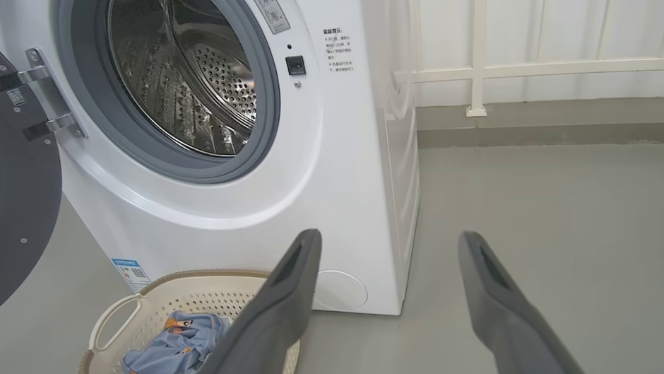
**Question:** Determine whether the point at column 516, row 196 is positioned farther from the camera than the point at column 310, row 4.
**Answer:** Yes.

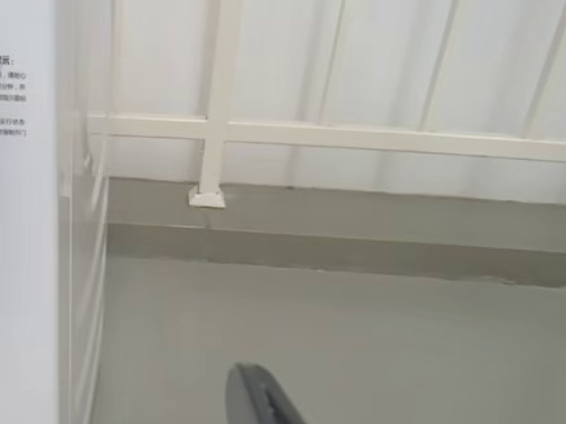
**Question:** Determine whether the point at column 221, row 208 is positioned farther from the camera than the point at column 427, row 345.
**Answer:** Yes.

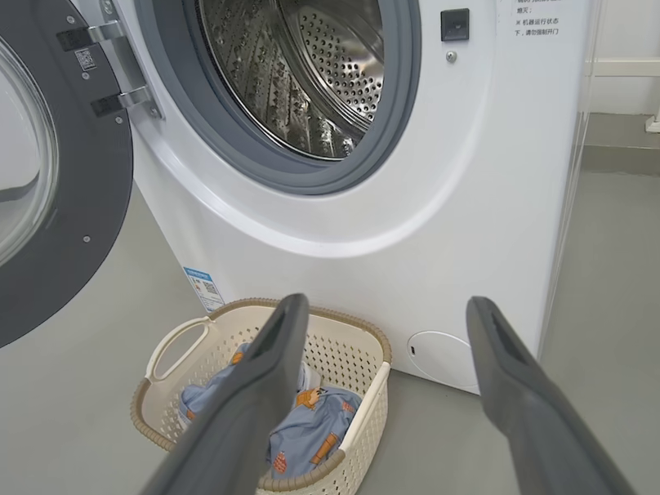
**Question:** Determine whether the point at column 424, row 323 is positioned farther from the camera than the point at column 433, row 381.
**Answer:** No.

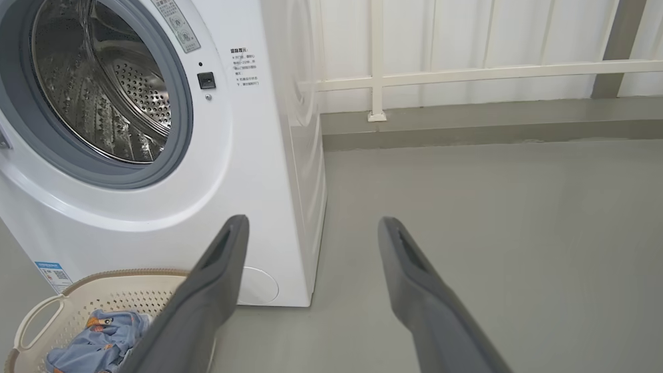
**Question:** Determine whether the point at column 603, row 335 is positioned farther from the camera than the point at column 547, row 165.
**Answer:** No.

